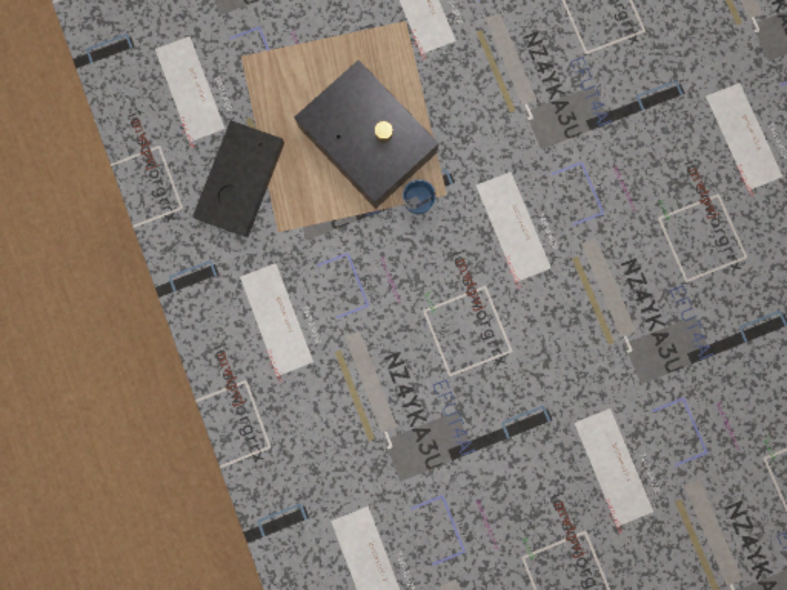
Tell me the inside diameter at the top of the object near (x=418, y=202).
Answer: 4 cm
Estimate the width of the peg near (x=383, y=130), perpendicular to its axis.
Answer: 2 cm
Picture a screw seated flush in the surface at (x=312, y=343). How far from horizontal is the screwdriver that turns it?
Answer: 90 deg
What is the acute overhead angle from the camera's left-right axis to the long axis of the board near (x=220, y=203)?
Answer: 70 deg
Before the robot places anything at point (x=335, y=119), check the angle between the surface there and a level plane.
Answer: 0 deg
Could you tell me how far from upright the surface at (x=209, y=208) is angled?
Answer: 89 deg
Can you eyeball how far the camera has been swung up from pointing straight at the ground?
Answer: 4 deg
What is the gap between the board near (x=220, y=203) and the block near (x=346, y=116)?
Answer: 3 cm
